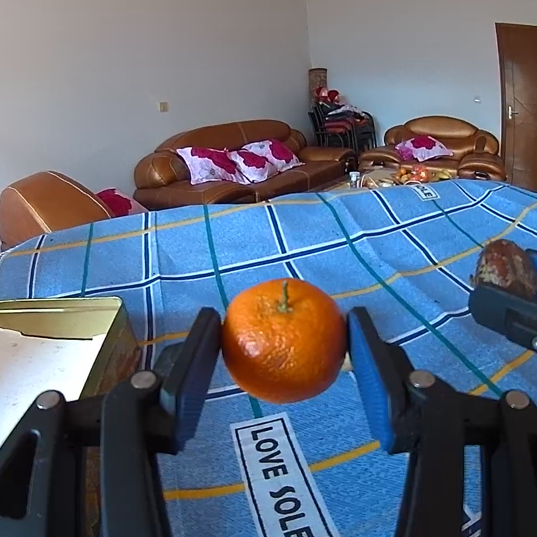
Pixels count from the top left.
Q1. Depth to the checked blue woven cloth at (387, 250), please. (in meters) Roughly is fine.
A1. about 0.37 meters

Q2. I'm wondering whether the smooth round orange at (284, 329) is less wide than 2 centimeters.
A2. nope

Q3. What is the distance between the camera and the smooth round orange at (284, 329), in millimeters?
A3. about 102 millimeters

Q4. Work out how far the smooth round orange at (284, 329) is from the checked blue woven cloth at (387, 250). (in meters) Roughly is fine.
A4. about 0.29 meters

